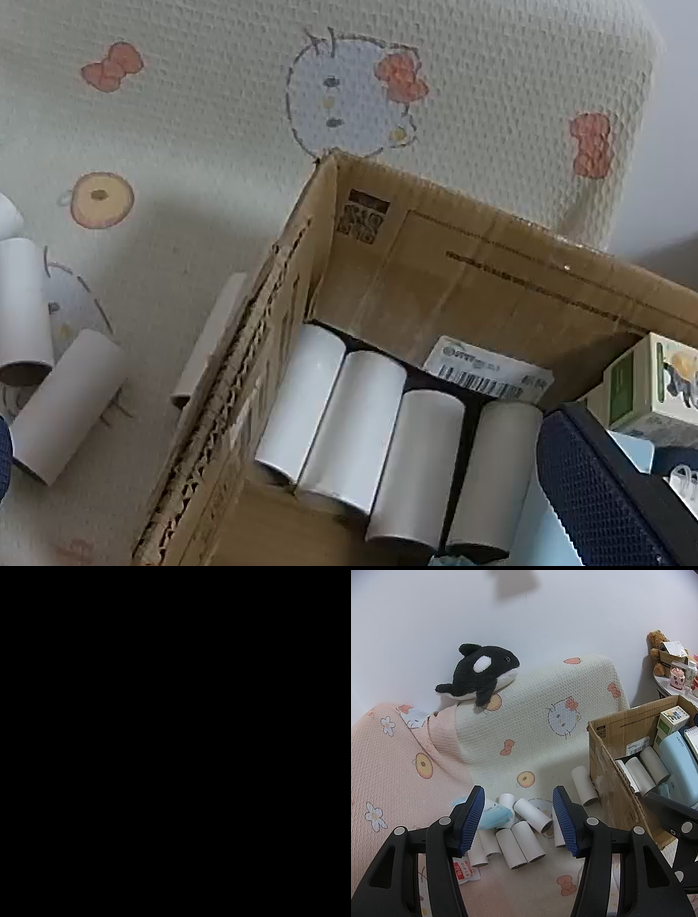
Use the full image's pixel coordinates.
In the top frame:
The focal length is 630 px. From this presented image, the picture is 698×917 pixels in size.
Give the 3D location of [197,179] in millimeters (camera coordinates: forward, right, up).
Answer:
(463, -115, 79)

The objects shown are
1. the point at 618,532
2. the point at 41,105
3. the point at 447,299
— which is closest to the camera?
the point at 618,532

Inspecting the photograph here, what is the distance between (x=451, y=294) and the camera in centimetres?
31.5

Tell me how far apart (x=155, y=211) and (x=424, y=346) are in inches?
9.05

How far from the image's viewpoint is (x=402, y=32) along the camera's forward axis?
380 millimetres

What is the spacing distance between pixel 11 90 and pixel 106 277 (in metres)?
0.16

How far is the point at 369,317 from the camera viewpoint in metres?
0.34

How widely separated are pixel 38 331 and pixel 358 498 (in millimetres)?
212

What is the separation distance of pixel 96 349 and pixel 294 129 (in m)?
0.21

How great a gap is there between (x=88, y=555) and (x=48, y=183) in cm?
27.5

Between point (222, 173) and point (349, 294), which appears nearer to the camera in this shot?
point (349, 294)

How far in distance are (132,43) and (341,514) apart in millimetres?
322

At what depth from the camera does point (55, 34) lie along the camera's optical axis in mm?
357

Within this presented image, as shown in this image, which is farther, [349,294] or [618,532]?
[349,294]

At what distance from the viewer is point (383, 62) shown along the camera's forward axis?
0.40 m

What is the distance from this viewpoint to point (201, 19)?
14.28 inches

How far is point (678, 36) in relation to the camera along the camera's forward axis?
52.4cm

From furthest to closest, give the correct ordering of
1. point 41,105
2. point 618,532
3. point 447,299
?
point 41,105
point 447,299
point 618,532

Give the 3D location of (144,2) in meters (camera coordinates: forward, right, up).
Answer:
(0.347, -0.126, 0.175)

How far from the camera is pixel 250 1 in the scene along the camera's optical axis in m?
0.35

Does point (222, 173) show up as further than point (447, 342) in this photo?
Yes

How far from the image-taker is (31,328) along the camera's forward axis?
13.51 inches

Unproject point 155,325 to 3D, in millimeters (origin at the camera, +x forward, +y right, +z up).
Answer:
(398, -127, -29)
